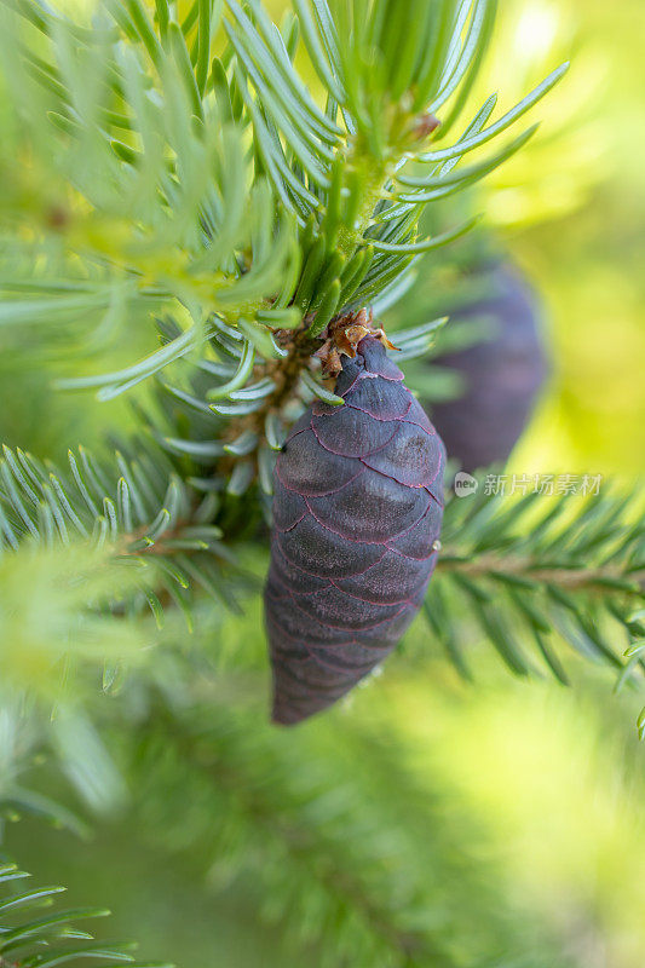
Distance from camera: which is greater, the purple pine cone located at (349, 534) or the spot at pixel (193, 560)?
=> I'd go with the spot at pixel (193, 560).
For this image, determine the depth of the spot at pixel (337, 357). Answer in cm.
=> Approximately 12.8 cm.
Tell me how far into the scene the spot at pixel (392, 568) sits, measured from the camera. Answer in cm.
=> Looks like 12.5 cm.
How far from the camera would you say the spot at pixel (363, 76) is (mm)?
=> I'd estimate 107 mm.
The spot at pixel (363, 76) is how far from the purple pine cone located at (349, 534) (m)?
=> Looks like 0.048 m.
